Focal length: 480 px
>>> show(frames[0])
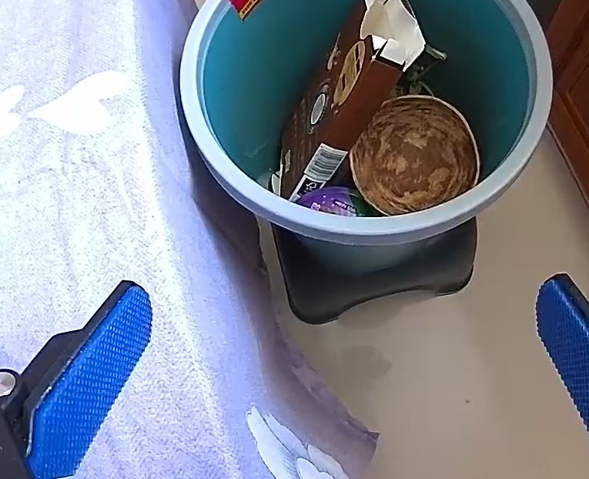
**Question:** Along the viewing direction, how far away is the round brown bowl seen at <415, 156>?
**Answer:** 38.0 centimeters

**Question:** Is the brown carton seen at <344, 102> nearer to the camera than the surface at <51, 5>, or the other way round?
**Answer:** The surface at <51, 5>

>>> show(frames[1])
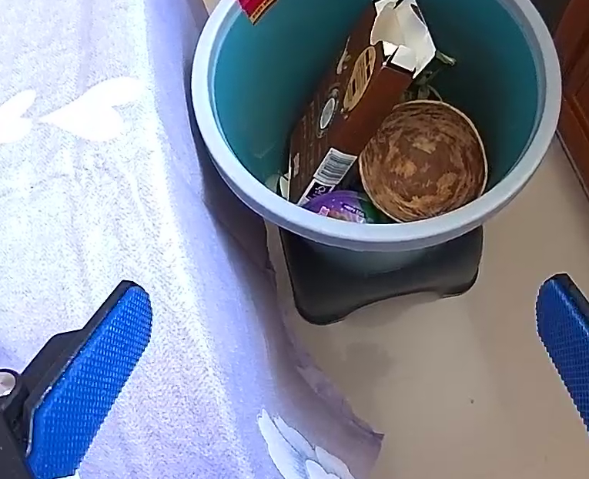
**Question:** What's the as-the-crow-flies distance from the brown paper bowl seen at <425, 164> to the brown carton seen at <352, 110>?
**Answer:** 9.2 centimeters

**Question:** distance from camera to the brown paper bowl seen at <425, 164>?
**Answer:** 38.0 centimeters

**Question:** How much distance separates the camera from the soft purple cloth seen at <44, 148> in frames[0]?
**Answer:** 21.8 centimeters

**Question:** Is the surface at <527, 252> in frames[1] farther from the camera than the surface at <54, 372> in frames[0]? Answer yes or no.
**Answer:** Yes

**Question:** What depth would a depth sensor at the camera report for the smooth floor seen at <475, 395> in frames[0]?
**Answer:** 61.4 centimeters

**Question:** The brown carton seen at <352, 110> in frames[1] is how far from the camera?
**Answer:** 32.7 centimeters

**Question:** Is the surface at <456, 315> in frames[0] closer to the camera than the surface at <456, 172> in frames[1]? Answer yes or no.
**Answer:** No

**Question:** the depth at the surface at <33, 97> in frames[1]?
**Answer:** 23.5 centimeters

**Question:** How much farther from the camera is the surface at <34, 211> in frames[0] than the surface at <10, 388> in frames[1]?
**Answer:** 13.8 centimeters

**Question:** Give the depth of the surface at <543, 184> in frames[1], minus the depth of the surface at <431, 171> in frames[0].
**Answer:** 28.9 centimeters

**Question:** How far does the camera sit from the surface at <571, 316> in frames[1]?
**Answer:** 9.0 centimeters

